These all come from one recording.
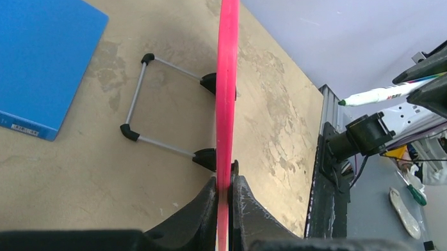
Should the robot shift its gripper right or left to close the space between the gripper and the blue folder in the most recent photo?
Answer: left
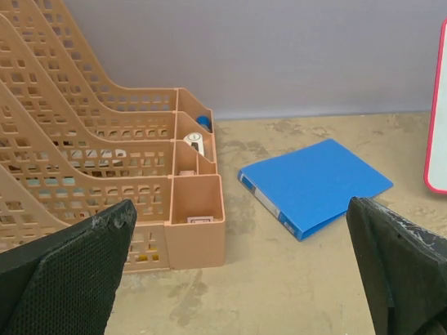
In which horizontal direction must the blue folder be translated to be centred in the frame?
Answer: left
